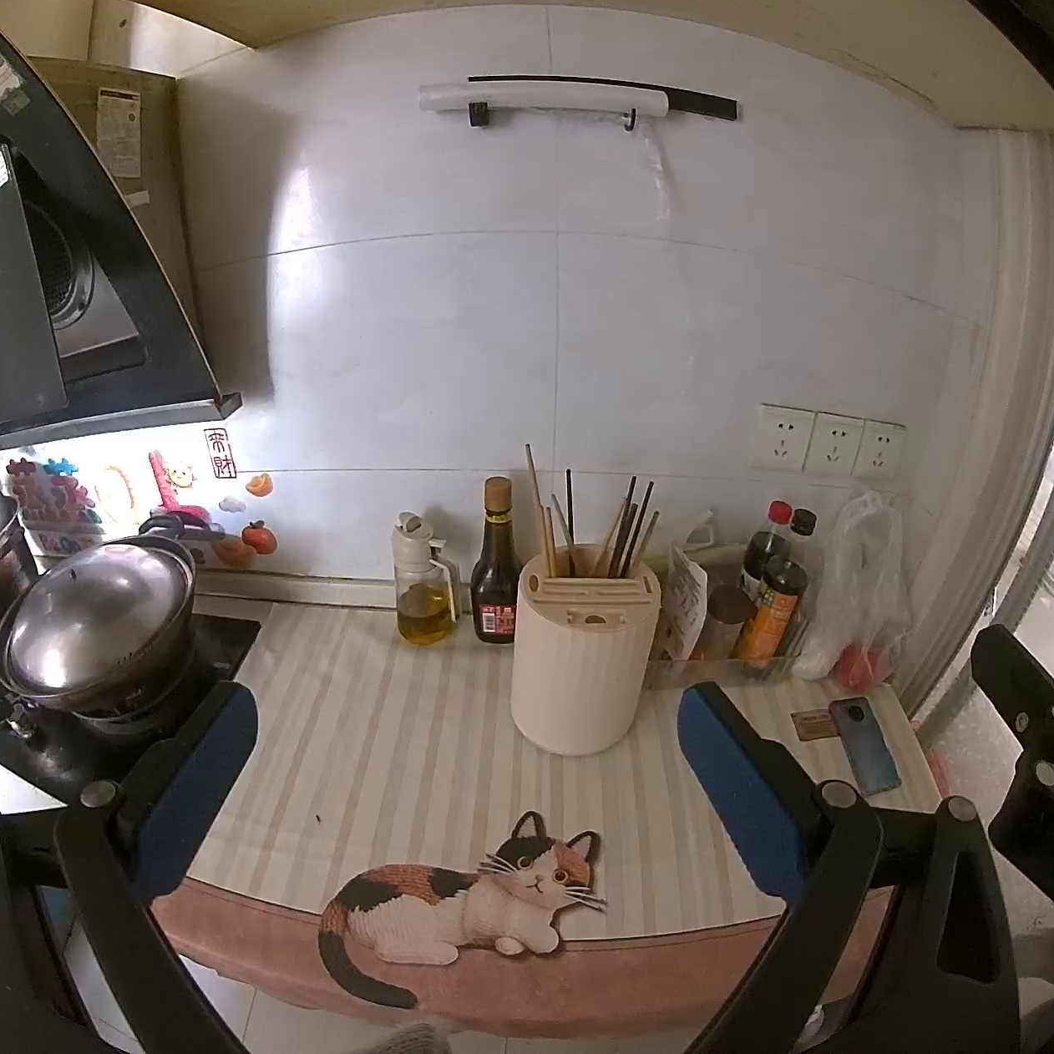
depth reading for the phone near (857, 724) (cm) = 53
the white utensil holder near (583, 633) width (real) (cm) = 14
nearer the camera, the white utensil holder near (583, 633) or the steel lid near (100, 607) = white utensil holder
